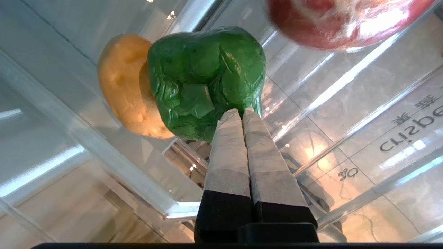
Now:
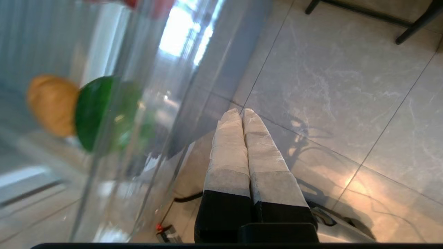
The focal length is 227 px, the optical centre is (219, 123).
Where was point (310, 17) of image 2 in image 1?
out of view
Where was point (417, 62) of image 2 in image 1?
out of view
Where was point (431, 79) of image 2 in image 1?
out of view
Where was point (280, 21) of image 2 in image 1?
out of view
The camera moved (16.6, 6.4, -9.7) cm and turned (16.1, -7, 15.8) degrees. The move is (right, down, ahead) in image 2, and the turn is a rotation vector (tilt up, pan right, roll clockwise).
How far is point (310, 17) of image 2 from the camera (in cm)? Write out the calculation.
Match in image 1: out of view, so can't triangulate
Depth by eye: about 101.1 cm
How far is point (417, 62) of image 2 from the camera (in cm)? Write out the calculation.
Match in image 1: out of view, so can't triangulate
Depth by eye: about 91.8 cm
